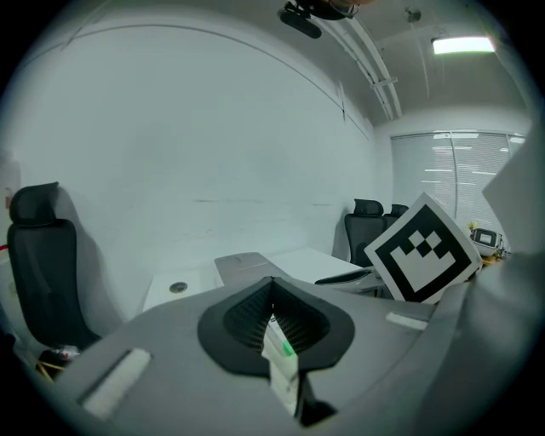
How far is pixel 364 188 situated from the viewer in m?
1.58

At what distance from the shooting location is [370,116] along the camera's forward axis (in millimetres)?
1879

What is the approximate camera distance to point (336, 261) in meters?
0.68

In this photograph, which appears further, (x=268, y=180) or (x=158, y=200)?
(x=268, y=180)

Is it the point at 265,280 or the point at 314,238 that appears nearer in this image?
the point at 265,280

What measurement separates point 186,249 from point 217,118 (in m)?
0.63

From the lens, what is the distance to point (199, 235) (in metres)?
0.53

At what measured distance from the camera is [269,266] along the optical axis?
1.479 feet

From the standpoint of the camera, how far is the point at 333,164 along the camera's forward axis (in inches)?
41.49

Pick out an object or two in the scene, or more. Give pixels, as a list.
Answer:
- thin white packet (281, 362)

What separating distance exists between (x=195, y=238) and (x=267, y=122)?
733 millimetres

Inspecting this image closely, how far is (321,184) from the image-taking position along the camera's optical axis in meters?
0.97

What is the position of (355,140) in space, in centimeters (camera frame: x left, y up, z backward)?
(-106.1, 95.8, -133.7)

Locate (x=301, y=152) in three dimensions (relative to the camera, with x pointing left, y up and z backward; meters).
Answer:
(-0.203, 0.434, -0.821)

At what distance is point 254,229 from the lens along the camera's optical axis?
0.68 metres

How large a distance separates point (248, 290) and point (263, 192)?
24.97 inches

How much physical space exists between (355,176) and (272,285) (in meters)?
1.69

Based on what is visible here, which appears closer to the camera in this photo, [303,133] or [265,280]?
[265,280]
